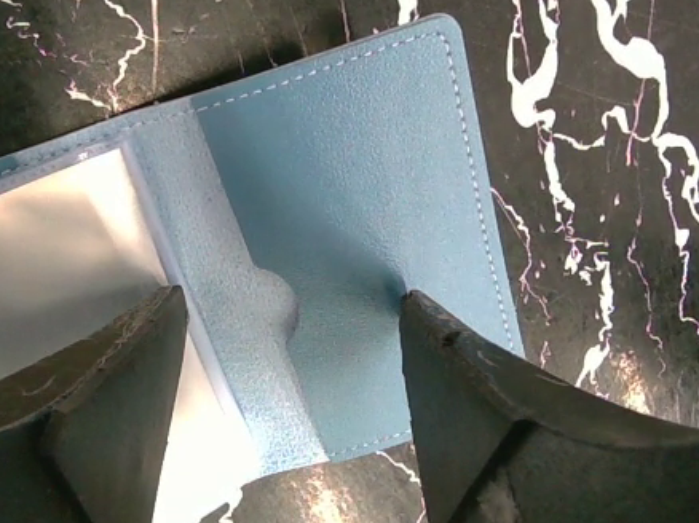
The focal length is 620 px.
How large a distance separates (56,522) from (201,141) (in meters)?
0.091

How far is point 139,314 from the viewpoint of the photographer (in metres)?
0.120

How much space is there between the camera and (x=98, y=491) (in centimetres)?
8.6

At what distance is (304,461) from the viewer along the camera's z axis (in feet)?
0.589

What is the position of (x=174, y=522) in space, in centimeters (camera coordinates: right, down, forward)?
(-4.7, 7.0, 16.7)

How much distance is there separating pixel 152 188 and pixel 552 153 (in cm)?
12.7

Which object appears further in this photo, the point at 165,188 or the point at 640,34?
the point at 640,34

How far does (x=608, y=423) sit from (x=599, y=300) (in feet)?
0.534

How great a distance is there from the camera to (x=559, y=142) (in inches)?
7.91

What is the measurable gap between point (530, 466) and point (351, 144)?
0.307 feet

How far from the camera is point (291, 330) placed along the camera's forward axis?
0.531ft

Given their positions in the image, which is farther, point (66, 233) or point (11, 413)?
point (66, 233)

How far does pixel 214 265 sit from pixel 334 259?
0.098ft

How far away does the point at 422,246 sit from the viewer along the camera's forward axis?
16.0cm

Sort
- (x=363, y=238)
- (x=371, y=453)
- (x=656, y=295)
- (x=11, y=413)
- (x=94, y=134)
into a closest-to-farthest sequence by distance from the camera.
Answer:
(x=11, y=413)
(x=94, y=134)
(x=363, y=238)
(x=371, y=453)
(x=656, y=295)

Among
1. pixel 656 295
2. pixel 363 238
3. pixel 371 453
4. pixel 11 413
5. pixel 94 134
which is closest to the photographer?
pixel 11 413

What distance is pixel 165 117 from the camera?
0.138 metres

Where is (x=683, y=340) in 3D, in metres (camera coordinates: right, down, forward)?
(0.130, 0.030, 0.256)

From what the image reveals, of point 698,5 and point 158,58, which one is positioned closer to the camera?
point 158,58

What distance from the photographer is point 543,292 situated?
0.702 ft

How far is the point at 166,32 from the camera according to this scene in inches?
5.42

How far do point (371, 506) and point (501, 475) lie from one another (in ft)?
0.433

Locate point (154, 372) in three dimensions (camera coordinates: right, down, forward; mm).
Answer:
(-38, 21, 118)
